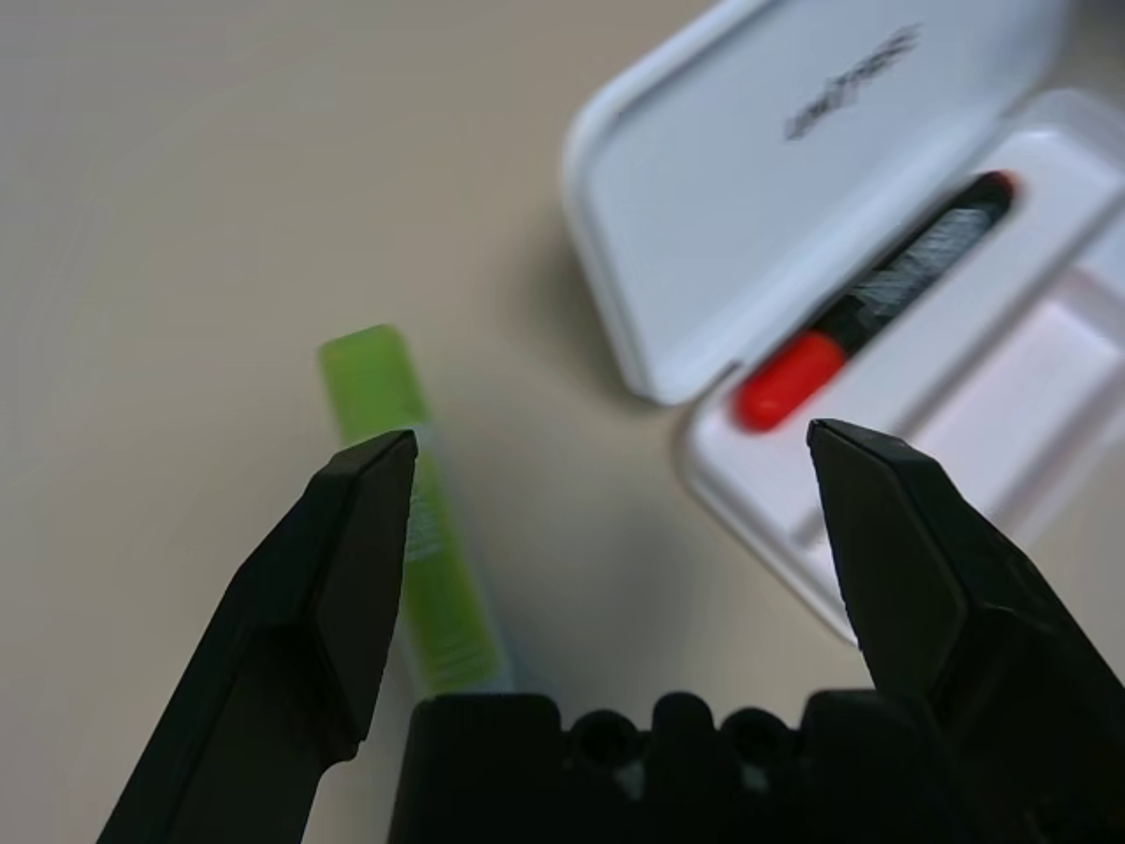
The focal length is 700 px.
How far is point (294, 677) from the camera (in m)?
0.081
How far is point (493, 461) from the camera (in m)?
0.196
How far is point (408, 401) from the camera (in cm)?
20.0
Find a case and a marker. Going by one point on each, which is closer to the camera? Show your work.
Case: pixel (791, 132), depth ≈ 17.4 cm
Marker: pixel (811, 361), depth ≈ 20.3 cm
Depths: 17.4 < 20.3
Answer: case
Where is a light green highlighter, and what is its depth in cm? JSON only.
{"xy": [450, 646], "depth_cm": 17.6}
